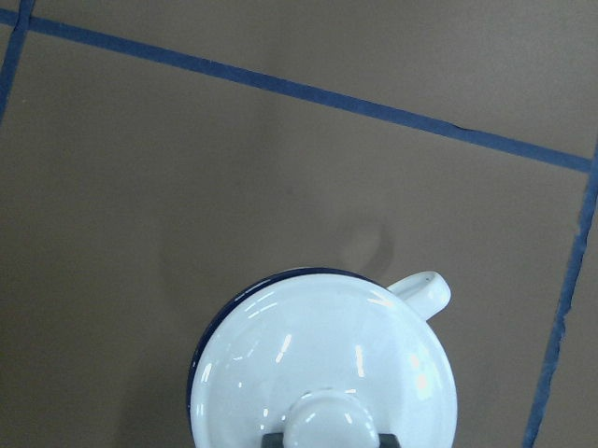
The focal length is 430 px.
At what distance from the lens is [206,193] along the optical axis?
0.289m

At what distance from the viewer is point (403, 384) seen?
16.3 centimetres

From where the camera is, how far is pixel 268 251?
0.951ft

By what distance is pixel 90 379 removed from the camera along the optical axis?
0.287 meters

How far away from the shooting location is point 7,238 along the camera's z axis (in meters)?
0.287

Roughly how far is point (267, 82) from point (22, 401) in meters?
0.268

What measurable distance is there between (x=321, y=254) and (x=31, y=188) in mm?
198

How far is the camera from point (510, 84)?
0.961ft

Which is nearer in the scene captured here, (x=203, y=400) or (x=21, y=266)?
(x=203, y=400)

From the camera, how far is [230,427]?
0.159 metres

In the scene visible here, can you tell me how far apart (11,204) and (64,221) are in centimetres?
3.7

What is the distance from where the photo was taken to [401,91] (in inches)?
11.49

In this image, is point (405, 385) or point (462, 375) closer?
point (405, 385)

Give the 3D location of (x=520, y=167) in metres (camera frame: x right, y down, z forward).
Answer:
(0.150, -0.039, 0.293)

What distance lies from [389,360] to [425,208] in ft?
0.498

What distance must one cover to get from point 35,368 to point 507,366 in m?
0.316

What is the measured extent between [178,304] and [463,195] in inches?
8.05

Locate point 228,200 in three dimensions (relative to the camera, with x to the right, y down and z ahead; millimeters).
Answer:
(-47, -17, 290)

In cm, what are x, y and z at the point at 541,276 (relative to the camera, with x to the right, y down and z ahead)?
(16.4, 3.5, 29.3)

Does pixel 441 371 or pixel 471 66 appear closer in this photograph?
pixel 441 371

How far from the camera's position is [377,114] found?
29.1 cm
